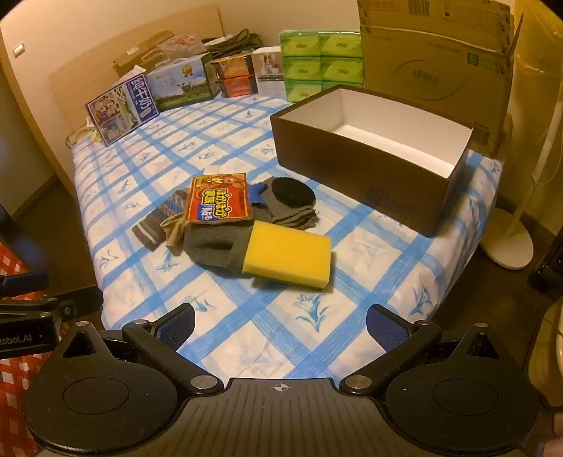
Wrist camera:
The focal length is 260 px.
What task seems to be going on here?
The gripper seems to be about to pick up items from a small pile on the table, perhaps to put them in the open box.

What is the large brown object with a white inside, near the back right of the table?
It is an open-topped box.

So how far away from us is the flat red-and-orange printed packet seen at column 220, row 202 in this picture?
43.0 centimeters

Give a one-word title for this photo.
Sorting

Give the depth of the yellow rectangular sponge seen at column 288, row 254 relative to the camera.
34.0 centimeters

